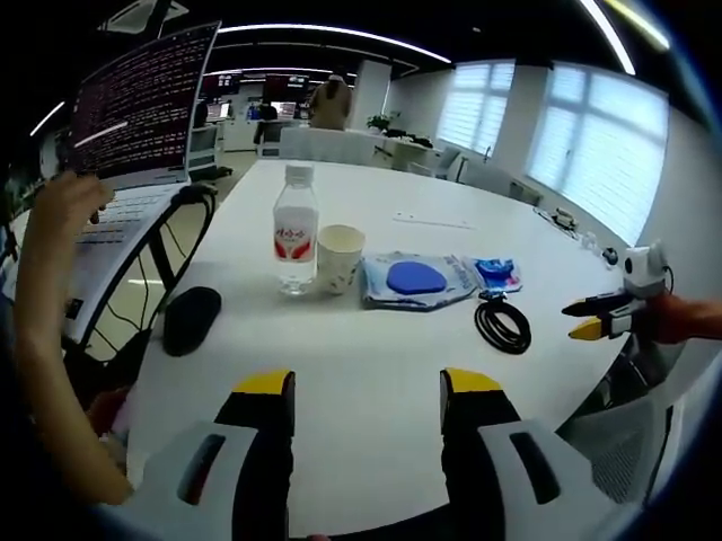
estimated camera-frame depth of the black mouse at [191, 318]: 21.9 centimetres
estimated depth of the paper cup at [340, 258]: 29.1 centimetres
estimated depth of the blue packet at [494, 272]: 43.8 centimetres
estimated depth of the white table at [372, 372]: 24.6 centimetres
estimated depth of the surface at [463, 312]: 35.6 centimetres
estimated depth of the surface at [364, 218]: 57.2 centimetres
